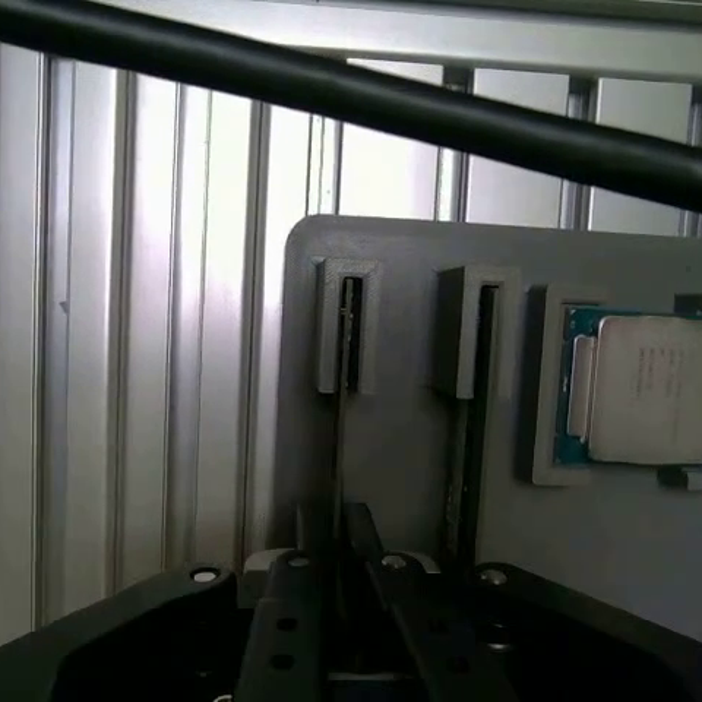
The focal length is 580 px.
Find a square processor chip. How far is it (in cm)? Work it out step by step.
Location: (647, 379)
Endpoints: (643, 465), (652, 314)
Span in pixels = sqrt((652 - 643)**2 + (465 - 314)**2) = 151 px
Real span ~ 4.3 cm
Distance = focal length * real span / span in pixels = 580 * 4.3 / 151 = 16.5 cm
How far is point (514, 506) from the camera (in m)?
0.176
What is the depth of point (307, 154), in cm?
17.3
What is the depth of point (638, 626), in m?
0.086
